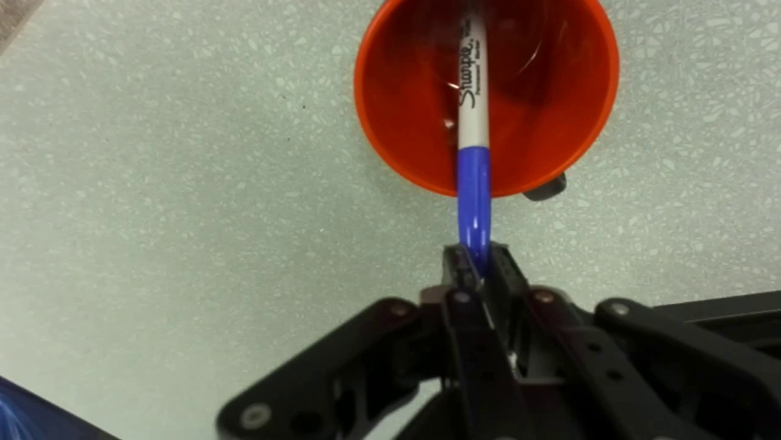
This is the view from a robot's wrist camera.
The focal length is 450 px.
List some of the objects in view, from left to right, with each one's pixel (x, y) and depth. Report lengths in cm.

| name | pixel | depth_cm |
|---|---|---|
| blue plastic object | [473, 190] | 16.9 |
| red cup | [553, 65] | 20.2 |

